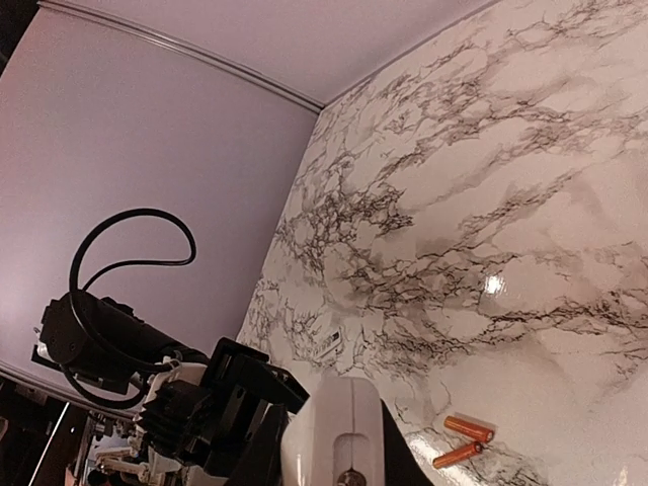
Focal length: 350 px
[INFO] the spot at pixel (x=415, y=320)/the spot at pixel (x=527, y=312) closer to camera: The spot at pixel (x=527, y=312).
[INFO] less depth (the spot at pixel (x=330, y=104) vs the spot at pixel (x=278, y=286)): The spot at pixel (x=278, y=286).
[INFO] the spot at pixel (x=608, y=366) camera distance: 148mm.
